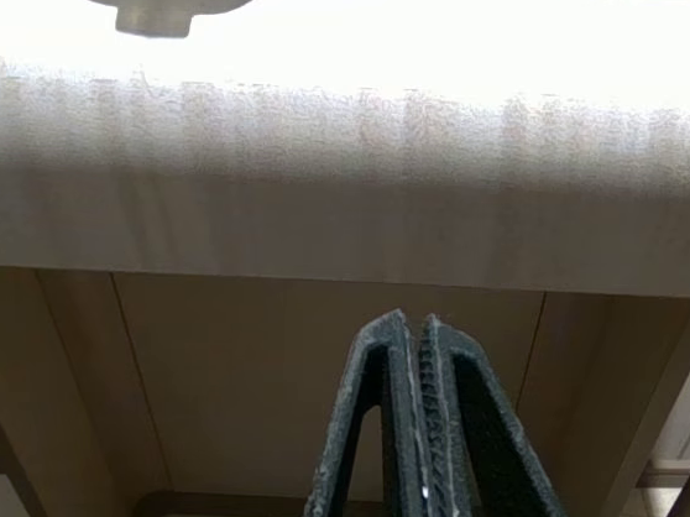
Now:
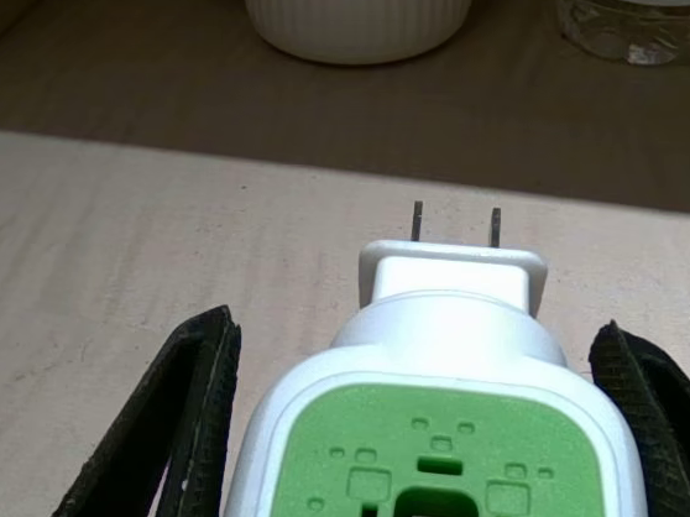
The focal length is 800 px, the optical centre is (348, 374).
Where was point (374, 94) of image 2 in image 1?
out of view
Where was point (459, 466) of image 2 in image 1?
out of view
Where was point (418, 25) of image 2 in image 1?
out of view
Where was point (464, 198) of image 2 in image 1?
out of view
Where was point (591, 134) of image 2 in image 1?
out of view
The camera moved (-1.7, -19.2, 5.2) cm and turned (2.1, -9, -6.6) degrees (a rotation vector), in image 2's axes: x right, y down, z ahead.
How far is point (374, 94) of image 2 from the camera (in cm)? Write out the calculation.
In image 1: out of view, so can't triangulate
Depth by eye ≈ 29.4 cm
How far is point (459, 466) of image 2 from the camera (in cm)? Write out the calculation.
In image 1: out of view, so can't triangulate
Depth by eye ≈ 8.0 cm
